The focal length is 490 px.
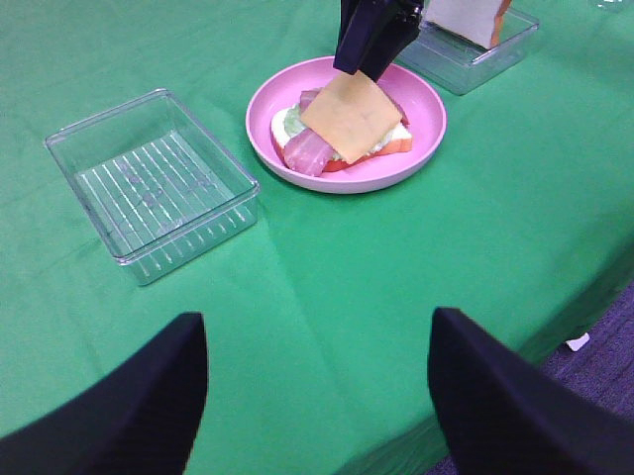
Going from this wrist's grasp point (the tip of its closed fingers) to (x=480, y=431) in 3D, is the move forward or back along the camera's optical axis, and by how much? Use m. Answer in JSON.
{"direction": "back", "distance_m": 0.031}

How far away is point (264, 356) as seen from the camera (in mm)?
376

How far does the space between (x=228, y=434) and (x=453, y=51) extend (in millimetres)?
532

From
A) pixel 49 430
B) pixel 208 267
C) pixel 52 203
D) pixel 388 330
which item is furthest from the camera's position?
pixel 52 203

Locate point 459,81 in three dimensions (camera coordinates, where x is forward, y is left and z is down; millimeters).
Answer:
(574, -168, -157)

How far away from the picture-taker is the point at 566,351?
3.613 feet

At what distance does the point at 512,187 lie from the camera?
482 mm

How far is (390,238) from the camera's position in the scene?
0.446 m

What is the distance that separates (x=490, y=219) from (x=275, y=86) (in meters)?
0.279

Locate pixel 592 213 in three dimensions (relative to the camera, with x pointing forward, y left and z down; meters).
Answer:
(0.459, -0.259, -0.002)

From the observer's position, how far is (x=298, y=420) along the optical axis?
34.5 cm

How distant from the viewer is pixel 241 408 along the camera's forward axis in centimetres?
35.1

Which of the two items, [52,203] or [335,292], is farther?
[52,203]

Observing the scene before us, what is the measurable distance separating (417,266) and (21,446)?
38.2 centimetres

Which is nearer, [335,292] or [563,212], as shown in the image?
[335,292]

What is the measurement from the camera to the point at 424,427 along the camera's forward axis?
1.144 feet

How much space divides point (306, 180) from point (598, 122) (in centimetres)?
33.6

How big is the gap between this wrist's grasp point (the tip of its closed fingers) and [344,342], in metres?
0.269

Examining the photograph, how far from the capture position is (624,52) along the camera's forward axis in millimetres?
627

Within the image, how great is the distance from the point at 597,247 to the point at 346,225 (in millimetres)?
221

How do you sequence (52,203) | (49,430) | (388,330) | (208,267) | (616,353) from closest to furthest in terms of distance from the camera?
(49,430)
(388,330)
(208,267)
(52,203)
(616,353)

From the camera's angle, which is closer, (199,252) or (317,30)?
(199,252)

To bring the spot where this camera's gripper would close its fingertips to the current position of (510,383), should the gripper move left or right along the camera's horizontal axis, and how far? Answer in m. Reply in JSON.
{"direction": "right", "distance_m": 0.033}

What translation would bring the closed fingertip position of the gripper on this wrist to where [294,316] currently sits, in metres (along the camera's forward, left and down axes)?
(0.277, 0.016, 0.050)

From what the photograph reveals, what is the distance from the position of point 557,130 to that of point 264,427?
16.89 inches

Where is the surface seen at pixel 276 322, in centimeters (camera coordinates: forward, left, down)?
(39.4, 3.1, 8.6)

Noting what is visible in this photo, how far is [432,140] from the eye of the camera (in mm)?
506
